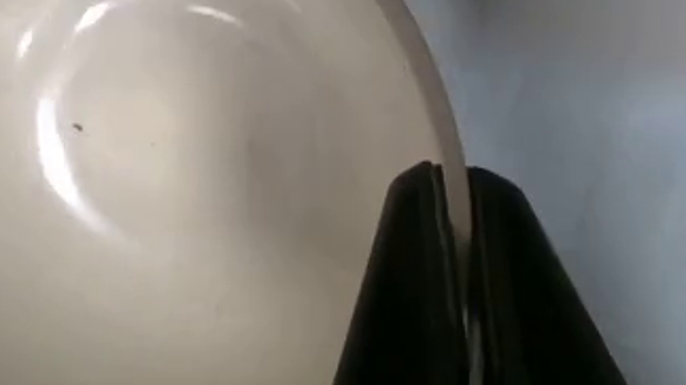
As far as I can tell, the surface at (289, 364) is 0.15m from the camera.
Measured from the camera, the surface at (35, 375) is 0.17m away.
The distance from the camera to the surface at (534, 128) is 0.67m.
Straight-line distance, the surface at (35, 375) to the surface at (113, 194): 0.05m.
The vector from the surface at (77, 41) to the surface at (534, 128) has a length of 0.56m.
The surface at (113, 194) appears at a camera distance of 0.17m.
The vector from the surface at (11, 45) to the surface at (289, 364) has a length of 0.10m.
